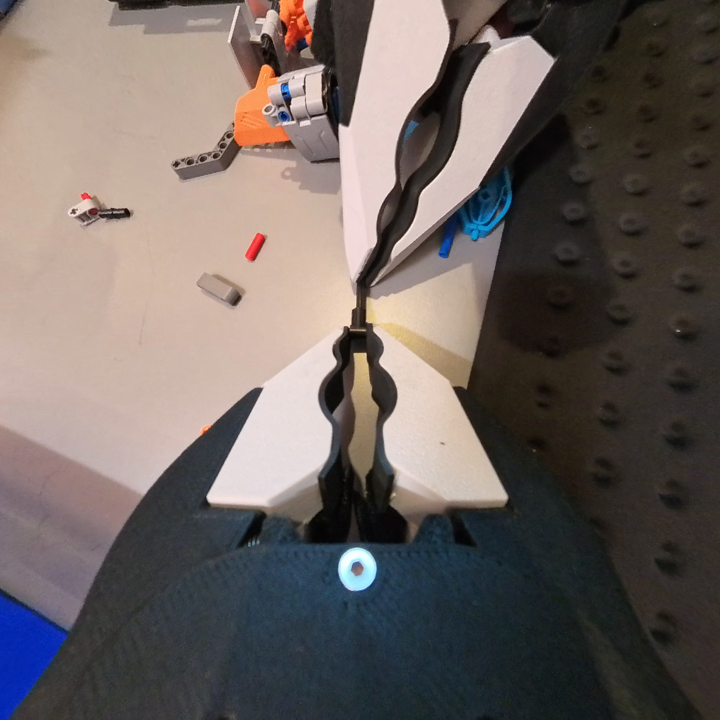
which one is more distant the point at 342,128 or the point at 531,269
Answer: The point at 531,269.
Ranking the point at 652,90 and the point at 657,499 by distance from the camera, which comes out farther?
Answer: The point at 652,90.
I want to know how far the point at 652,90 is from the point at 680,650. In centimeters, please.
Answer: 23.9 centimetres.
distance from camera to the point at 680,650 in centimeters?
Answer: 9.9 centimetres.
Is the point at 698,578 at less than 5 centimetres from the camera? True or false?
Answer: False.
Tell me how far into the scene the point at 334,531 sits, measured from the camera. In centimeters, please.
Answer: 13.3 centimetres.
